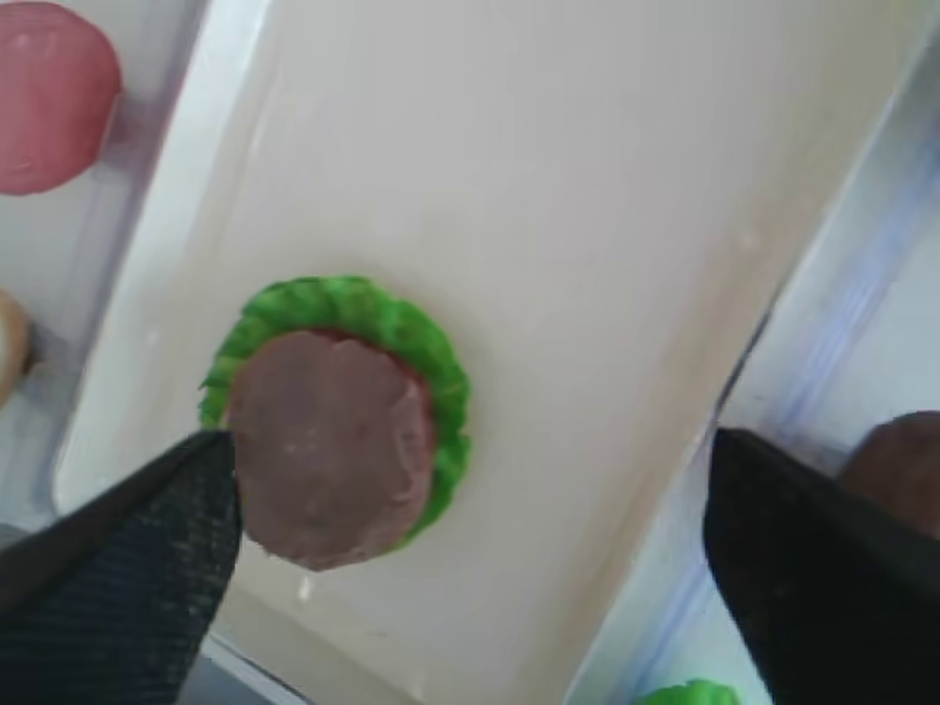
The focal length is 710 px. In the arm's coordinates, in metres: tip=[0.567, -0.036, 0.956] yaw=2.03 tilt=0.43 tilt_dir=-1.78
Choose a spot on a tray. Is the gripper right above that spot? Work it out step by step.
Tray: pixel (588, 294)
Going straight down, the gripper lands at: (614, 350)
Offset right in the picture ≈ -0.010 m
Offset up in the picture ≈ 0.022 m
Picture right, in the arm's axes = (cos(yaw), sin(yaw)) = (cos(2.03), sin(2.03)) = (-0.443, 0.896)
Picture up, in the arm's axes = (-sin(yaw), cos(yaw)) = (-0.896, -0.443)
Move = offset right × picture right + offset up × picture up = -0.010 × (-0.443, 0.896) + 0.022 × (-0.896, -0.443) = (-0.015, -0.019) m
New position = tip + move = (0.567, -0.036) + (-0.015, -0.019) = (0.552, -0.055) m
Distance to move = √((-0.015)² + (-0.019)²) = 0.024 m
Lined up (within 0.02 m)? 0.024 ≥ 0.02, so no
